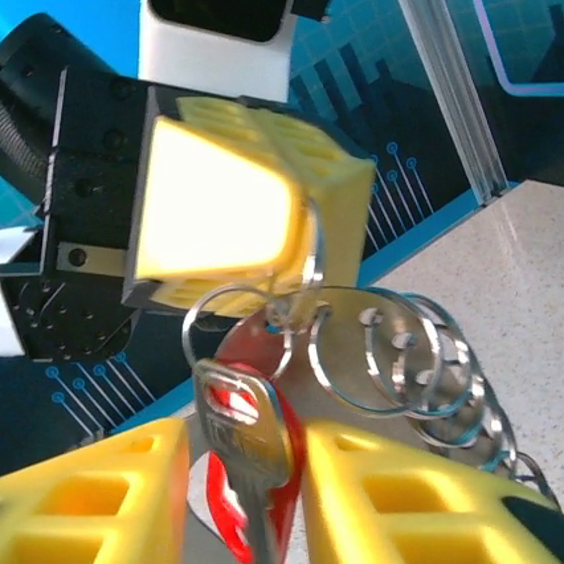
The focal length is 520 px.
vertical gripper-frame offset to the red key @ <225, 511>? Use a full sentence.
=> In the tool frame, the red key @ <225, 511>'s up/down displacement from the approach line is 2.1 cm down.
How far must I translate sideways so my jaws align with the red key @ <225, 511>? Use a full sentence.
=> The TCP must translate sideways to align with the red key @ <225, 511>, by 0.3 cm to the left.
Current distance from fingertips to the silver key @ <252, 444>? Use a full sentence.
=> Measured at the fingertips, my distance to the silver key @ <252, 444> is 0.2 cm.
